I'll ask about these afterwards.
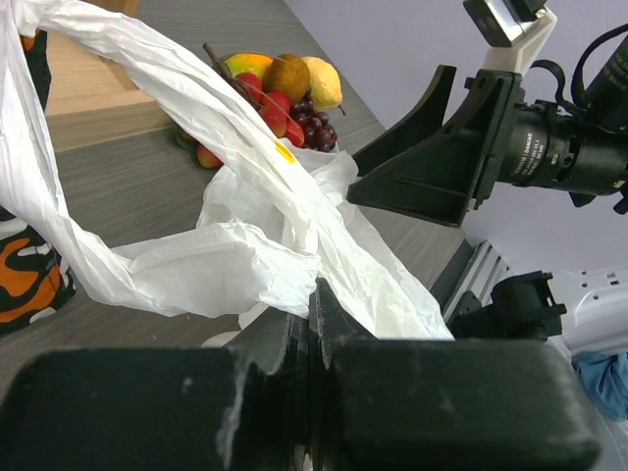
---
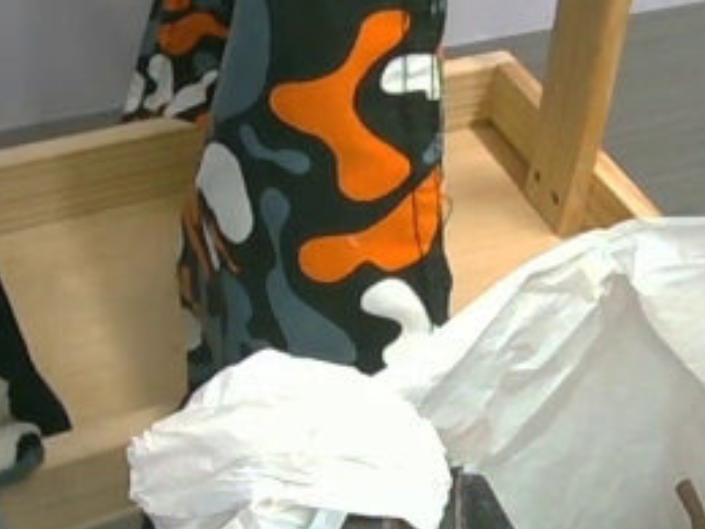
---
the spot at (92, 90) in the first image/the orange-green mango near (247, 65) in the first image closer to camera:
The spot at (92, 90) in the first image.
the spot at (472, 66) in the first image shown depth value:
71.1 cm.
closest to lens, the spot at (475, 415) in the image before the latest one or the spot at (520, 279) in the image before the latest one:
The spot at (475, 415) in the image before the latest one.
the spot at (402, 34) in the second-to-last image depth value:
75.8 cm.
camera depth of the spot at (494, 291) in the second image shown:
32.4 cm.
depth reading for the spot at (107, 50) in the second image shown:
73.0 cm.
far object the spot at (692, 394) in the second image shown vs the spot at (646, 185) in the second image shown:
The spot at (646, 185) in the second image shown.
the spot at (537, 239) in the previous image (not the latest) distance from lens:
76.4 cm.
